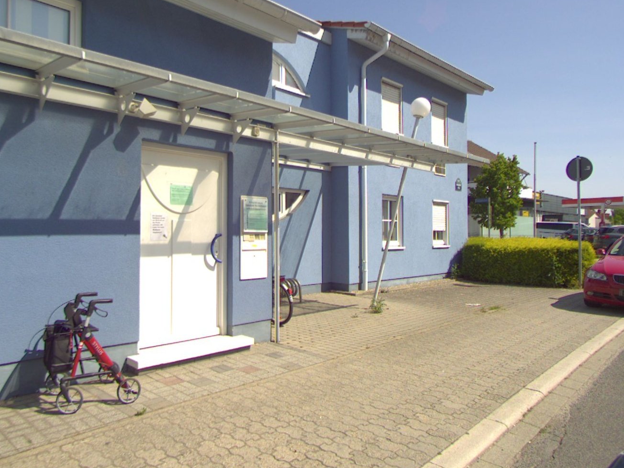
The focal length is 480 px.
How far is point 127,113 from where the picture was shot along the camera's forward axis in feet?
14.9

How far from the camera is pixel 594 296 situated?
943 cm

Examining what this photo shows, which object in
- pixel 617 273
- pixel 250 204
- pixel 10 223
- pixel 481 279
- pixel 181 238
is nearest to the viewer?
pixel 10 223

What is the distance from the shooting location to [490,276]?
13.9 meters

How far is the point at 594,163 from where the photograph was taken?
1255 cm

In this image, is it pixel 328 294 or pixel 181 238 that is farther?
pixel 328 294

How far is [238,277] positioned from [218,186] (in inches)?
42.5

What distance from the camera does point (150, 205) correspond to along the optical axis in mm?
4909

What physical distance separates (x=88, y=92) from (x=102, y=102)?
0.50 feet

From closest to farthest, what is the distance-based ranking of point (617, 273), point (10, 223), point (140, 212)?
1. point (10, 223)
2. point (140, 212)
3. point (617, 273)

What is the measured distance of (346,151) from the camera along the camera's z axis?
282 inches

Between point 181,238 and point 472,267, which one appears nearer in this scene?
point 181,238

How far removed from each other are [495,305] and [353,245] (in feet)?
9.93

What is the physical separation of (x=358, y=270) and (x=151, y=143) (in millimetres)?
6809

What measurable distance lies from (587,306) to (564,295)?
115 centimetres

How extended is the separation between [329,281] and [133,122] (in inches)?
278

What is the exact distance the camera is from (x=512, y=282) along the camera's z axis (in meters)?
13.5

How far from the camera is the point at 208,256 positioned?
5.52 meters

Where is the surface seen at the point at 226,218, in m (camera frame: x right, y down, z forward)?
(-1.03, -0.18, 5.64)

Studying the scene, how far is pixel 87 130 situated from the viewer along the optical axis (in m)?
4.20

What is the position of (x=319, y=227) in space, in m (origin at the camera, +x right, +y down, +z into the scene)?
(0.15, -0.14, 10.69)

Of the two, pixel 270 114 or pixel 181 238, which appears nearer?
pixel 181 238

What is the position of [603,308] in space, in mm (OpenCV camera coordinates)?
(5204, 1289, 9330)
